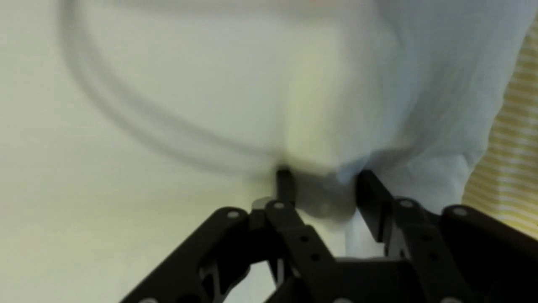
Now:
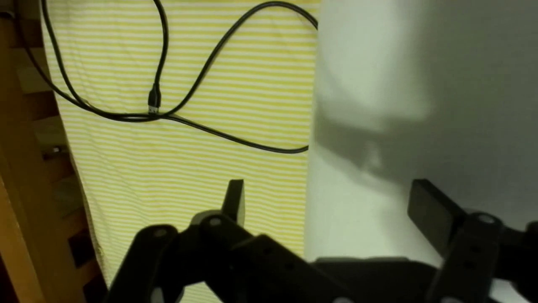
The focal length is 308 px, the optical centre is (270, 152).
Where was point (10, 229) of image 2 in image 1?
out of view
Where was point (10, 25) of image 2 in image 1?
out of view
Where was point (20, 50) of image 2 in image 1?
out of view
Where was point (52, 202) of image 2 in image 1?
out of view
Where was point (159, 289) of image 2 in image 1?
on the gripper
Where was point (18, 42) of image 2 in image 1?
out of view
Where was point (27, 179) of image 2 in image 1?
out of view
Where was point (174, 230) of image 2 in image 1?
on the gripper
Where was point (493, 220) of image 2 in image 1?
on the gripper
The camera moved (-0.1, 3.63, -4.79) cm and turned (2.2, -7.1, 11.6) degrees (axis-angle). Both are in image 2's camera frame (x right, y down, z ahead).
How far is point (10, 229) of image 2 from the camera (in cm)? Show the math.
Same point in image 1: out of view, so can't triangulate
Depth: about 41.0 cm
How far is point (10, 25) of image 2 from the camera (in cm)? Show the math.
Same point in image 1: out of view, so can't triangulate
Depth: about 39.4 cm
